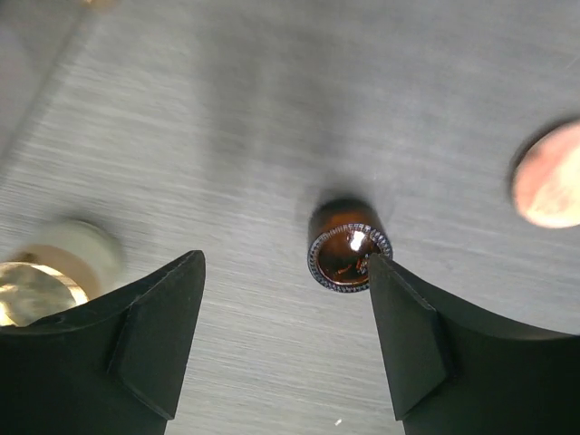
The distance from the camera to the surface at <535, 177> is 187 mm.
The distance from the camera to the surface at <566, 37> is 168 mm.
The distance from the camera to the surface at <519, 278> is 231 mm.
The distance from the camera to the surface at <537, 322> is 247 mm.
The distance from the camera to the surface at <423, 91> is 181 mm.
